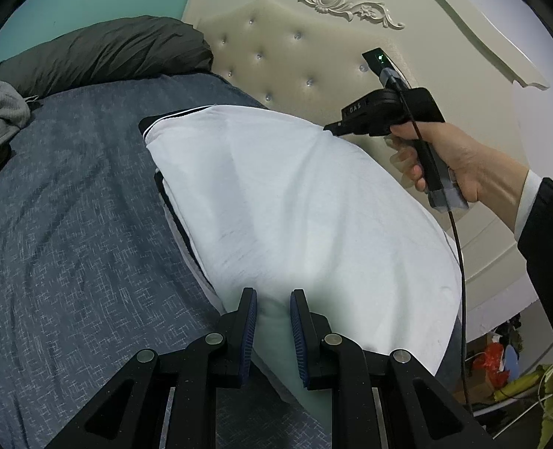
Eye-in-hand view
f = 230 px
> Measured from the camera, is the white garment near (301, 219) farther than the tufted headboard near (272, 56)?
[a] Yes [b] No
b
> Is it the spot at pixel (267, 295) or the spot at pixel (326, 228) that's closer to the camera?
[a] the spot at pixel (326, 228) [b] the spot at pixel (267, 295)
b
> How far away from the viewer does the spot at pixel (235, 173) sit?
[a] 751mm [b] 382mm [c] 194mm
c
> Of the spot at pixel (280, 179) and the spot at pixel (223, 368), which sits deeper in the scene?
[a] the spot at pixel (223, 368) [b] the spot at pixel (280, 179)
b
> please estimate depth for the spot at pixel (235, 95)
[a] 386mm [b] 576mm
b
> Are the camera and the spot at pixel (260, 424) separated by more than 400mm?
[a] Yes [b] No
b
